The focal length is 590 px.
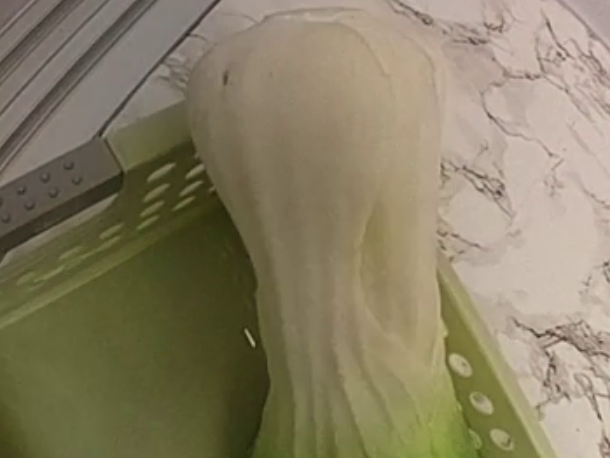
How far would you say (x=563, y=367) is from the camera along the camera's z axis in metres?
0.280

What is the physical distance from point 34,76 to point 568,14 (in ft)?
1.068

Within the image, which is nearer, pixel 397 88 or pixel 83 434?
pixel 397 88

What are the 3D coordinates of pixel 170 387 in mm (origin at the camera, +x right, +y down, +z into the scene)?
(-49, 58, 207)

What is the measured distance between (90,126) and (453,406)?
17.5 cm

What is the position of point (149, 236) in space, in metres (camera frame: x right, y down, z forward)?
(-0.058, 0.003, 0.214)

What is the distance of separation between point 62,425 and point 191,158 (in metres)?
0.109

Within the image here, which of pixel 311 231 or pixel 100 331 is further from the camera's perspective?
pixel 100 331

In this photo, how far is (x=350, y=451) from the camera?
133 mm

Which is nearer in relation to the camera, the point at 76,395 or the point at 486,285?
the point at 76,395

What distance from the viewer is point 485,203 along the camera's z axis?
281 mm

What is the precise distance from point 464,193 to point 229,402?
14.8 centimetres

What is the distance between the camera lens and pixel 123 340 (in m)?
0.204

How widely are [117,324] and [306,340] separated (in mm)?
104

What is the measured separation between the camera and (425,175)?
120 millimetres

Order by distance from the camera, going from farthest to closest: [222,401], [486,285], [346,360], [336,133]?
[486,285], [222,401], [346,360], [336,133]

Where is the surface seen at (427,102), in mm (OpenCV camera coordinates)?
(25, -26, 117)

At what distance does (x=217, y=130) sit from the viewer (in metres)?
0.113

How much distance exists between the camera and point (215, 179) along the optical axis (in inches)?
4.79

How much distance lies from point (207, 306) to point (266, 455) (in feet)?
0.259

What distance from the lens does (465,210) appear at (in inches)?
10.87

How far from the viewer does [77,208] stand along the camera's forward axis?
0.141 meters

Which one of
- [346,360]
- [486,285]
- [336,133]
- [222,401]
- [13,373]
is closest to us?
[336,133]
